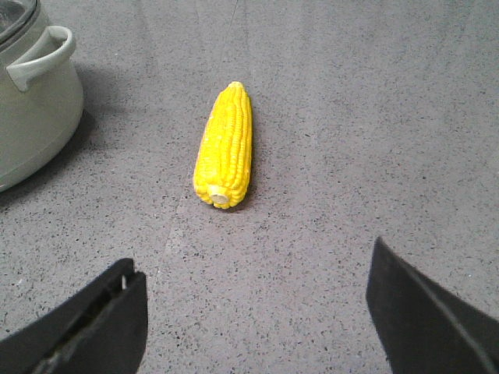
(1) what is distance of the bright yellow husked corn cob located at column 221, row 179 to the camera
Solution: approximately 33.6 cm
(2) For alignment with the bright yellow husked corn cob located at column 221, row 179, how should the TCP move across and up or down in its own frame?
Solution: left: 2.7 cm, down: 4.8 cm
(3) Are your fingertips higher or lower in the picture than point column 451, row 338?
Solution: higher
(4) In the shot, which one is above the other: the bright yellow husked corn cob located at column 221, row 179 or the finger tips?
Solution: the bright yellow husked corn cob located at column 221, row 179
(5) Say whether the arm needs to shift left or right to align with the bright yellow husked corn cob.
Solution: left
